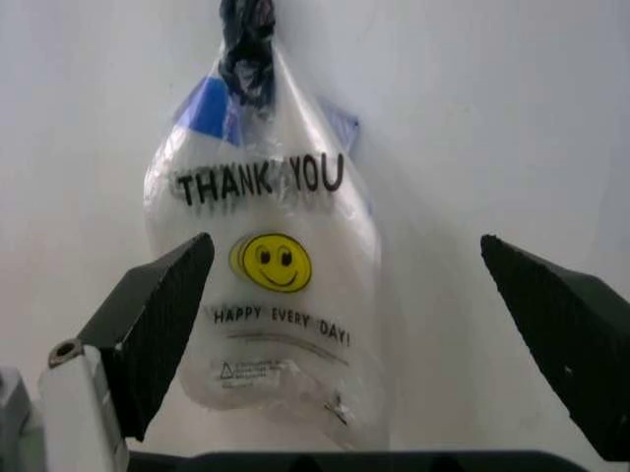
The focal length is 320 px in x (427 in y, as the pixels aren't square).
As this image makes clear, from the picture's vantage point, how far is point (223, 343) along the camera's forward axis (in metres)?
0.458

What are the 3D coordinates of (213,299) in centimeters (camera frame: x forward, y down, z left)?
(44.7, 6.3, 13.8)

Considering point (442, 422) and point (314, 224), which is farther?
point (442, 422)

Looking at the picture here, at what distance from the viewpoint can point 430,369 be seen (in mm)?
451

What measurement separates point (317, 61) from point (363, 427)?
0.325 meters

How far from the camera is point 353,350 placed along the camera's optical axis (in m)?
0.363

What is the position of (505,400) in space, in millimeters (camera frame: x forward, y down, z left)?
(440, 168, -271)

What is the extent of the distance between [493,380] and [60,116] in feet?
2.263

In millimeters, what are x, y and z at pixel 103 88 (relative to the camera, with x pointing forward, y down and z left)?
(446, -161, 293)

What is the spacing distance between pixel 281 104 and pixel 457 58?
19.8cm

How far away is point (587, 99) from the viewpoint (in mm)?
332

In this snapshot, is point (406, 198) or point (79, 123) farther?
point (79, 123)

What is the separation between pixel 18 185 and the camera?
1.724 ft

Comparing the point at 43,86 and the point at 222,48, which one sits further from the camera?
the point at 43,86

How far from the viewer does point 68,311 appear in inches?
22.75

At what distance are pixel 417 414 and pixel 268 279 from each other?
27.1 centimetres

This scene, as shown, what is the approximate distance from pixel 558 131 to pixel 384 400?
29.2cm

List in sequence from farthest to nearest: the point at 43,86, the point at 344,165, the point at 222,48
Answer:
the point at 43,86 > the point at 222,48 > the point at 344,165

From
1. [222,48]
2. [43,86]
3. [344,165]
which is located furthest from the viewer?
[43,86]

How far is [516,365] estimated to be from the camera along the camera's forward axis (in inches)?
16.69

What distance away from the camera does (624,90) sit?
1.062 ft

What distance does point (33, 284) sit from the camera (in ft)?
1.899

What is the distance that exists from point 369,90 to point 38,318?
0.673 meters
